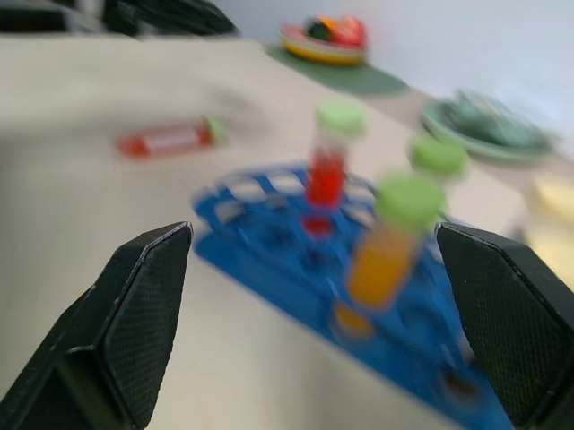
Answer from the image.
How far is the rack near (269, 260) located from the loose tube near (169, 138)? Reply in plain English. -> The distance of the rack near (269, 260) from the loose tube near (169, 138) is about 22 centimetres.
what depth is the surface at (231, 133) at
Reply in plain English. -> The distance between the lens and the surface at (231, 133) is 45 centimetres.
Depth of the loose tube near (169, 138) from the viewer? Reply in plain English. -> Relative to the camera, the loose tube near (169, 138) sits at a depth of 38 centimetres.
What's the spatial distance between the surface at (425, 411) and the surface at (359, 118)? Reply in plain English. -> The Euclidean distance from the surface at (425, 411) to the surface at (359, 118) measures 19 centimetres.
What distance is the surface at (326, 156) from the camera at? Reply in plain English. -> The camera is separated from the surface at (326, 156) by 25 centimetres.
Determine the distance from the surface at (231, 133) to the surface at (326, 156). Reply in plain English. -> Going straight from the surface at (231, 133) to the surface at (326, 156) covers 23 centimetres.
